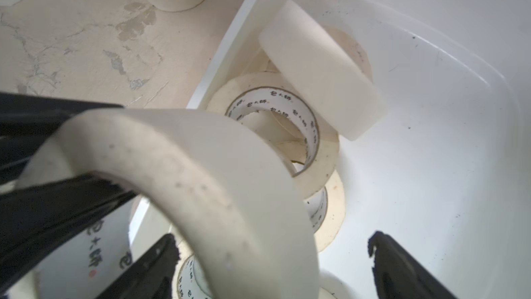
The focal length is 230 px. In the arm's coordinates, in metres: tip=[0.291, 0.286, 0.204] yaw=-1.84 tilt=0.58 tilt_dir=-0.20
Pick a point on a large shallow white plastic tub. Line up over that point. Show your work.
Large shallow white plastic tub: at (474, 175)
Spot straight below the gripper: (285, 182)
Gap right in the image ≈ 0.225 m
Gap up in the image ≈ 0.012 m
Image right, in the arm's axes = (cos(yaw), sin(yaw)) = (cos(-1.84), sin(-1.84)) = (-0.266, -0.964)
Image up, in the arm's axes = (-sin(yaw), cos(yaw)) = (0.964, -0.266)
Move = gap right × image right + gap up × image up = 0.225 × (-0.266, -0.964) + 0.012 × (0.964, -0.266) = (-0.048, -0.220) m
New position = tip + move = (0.291, 0.286) + (-0.048, -0.220) = (0.243, 0.066) m
Distance to move = √((-0.048)² + (-0.220)²) = 0.225 m
Lined up before the move (within 0.02 m)? 0.225 ≥ 0.02, so no
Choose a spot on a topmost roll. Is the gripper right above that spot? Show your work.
Topmost roll: at (306, 54)
Spot straight below the gripper: (285, 182)
Gap right in the image ≈ 0.016 m
Gap up in the image ≈ 0.098 m
Image right, in the arm's axes = (cos(yaw), sin(yaw)) = (cos(-1.84), sin(-1.84)) = (-0.266, -0.964)
Image up, in the arm's axes = (-sin(yaw), cos(yaw)) = (0.964, -0.266)
Move = gap right × image right + gap up × image up = 0.016 × (-0.266, -0.964) + 0.098 × (0.964, -0.266) = (0.090, -0.041) m
New position = tip + move = (0.291, 0.286) + (0.090, -0.041) = (0.381, 0.245) m
Distance to move = √(0.090² + (-0.041)²) = 0.099 m
Lined up (within 0.02 m)? 0.099 ≥ 0.02, so no
